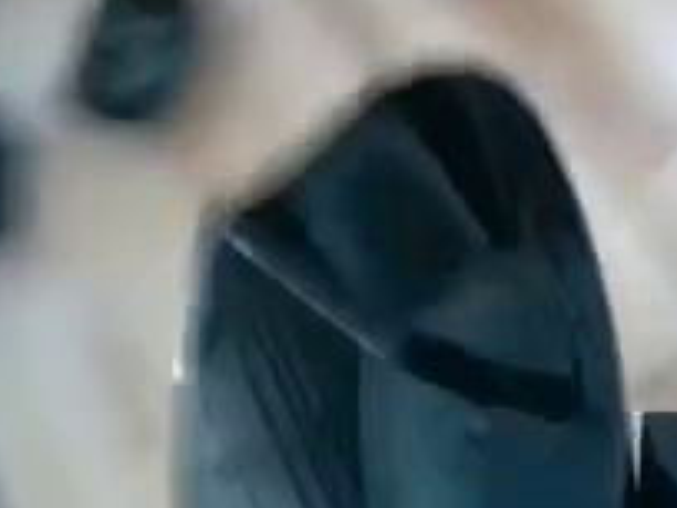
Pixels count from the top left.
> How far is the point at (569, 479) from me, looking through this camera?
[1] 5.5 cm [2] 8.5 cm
2
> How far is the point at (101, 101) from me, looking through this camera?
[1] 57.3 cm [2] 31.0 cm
1
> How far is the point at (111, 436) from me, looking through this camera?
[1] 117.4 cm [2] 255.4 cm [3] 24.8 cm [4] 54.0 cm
4
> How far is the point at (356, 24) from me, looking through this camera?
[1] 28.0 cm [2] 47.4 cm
2
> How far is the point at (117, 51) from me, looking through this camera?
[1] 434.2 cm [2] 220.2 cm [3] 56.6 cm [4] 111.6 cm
3
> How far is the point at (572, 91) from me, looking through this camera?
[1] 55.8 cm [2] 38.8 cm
2
